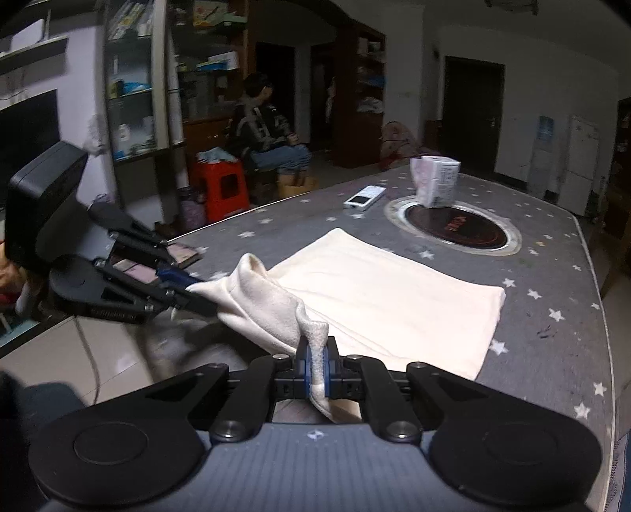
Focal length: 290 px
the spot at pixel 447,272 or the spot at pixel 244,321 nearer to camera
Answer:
I'd say the spot at pixel 244,321.
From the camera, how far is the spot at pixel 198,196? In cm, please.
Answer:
The camera is 193.0 cm from the spot at pixel 198,196.
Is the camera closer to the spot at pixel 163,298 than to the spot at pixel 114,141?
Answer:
Yes.
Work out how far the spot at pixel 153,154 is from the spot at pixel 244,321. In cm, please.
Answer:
Around 174.7 cm, point to point.
